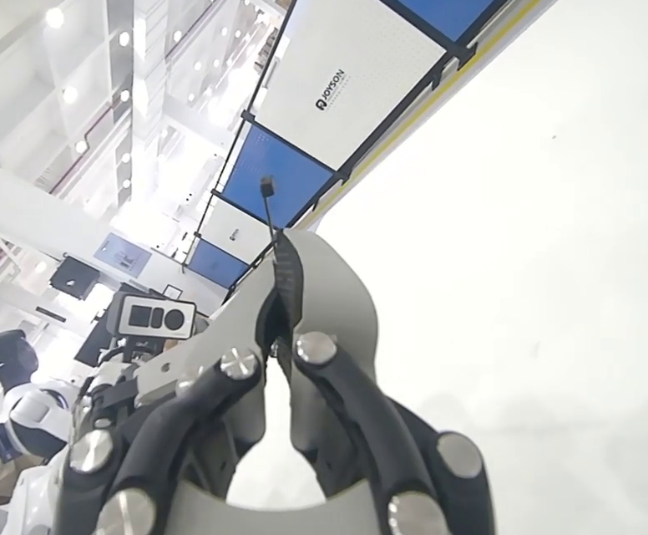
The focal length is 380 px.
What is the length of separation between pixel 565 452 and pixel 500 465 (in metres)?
0.04

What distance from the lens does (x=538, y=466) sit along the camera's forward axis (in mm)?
193

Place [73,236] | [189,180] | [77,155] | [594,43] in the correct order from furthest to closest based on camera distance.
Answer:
[189,180] > [77,155] > [73,236] > [594,43]

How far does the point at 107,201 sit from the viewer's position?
16.781 feet

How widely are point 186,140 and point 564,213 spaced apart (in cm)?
614.0

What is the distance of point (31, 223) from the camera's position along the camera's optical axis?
3068 mm

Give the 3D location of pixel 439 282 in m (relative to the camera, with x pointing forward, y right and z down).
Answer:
(0.341, 0.102, 0.013)

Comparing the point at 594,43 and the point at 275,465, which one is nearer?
the point at 594,43

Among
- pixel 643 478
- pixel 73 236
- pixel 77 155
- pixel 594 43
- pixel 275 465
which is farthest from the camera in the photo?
pixel 77 155

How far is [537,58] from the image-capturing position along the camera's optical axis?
0.38 metres

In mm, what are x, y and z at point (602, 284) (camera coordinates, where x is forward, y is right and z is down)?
(209, 150, 9)

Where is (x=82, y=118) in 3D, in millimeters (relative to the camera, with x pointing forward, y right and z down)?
(4203, -2895, -1782)

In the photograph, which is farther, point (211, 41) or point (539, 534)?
point (211, 41)

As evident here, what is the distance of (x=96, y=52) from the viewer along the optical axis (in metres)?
3.92

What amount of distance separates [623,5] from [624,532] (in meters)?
0.37

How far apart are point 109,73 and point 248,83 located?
198.4 centimetres

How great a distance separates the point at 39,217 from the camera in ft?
10.18

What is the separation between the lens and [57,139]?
4038 millimetres

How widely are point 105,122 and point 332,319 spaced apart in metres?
5.75

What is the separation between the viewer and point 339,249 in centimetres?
62.5

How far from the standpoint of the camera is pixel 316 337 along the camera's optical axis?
0.09 metres

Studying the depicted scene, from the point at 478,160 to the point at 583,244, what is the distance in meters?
0.18

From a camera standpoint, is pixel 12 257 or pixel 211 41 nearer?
pixel 12 257
